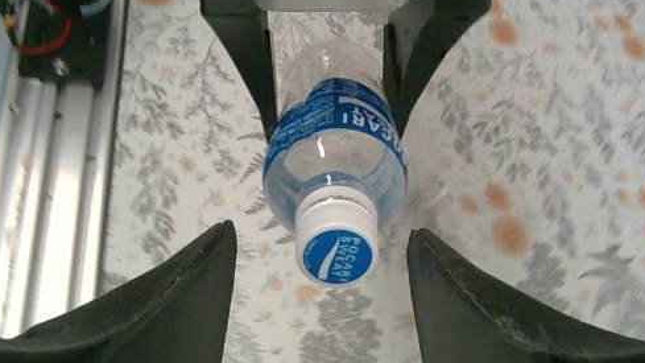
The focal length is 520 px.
measured depth of the cap located at [334, 217]:
18.4 centimeters
the blue label located at [338, 256] span across:
2.4 centimeters
estimated width of the cap located at [334, 217]:
2.9 centimeters
